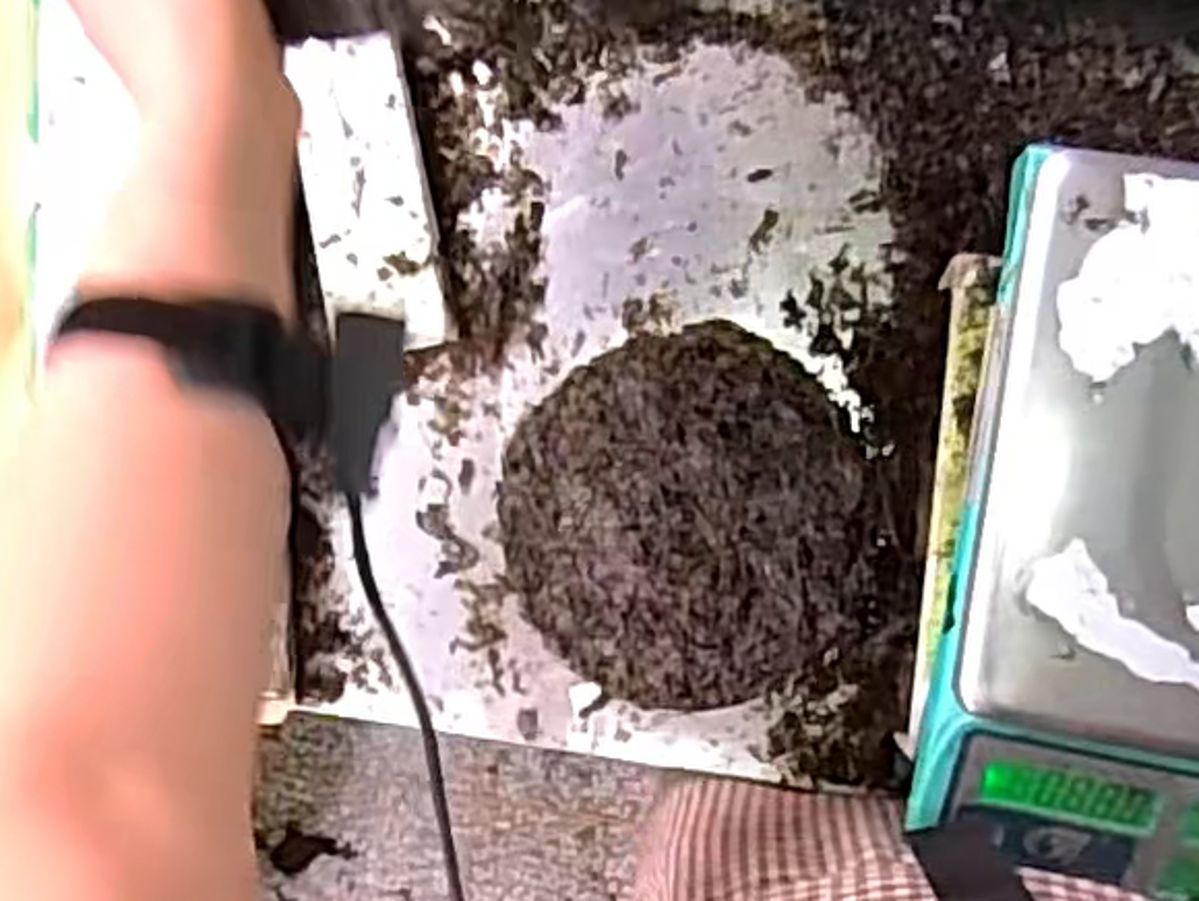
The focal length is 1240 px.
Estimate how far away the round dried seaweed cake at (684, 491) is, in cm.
69.6
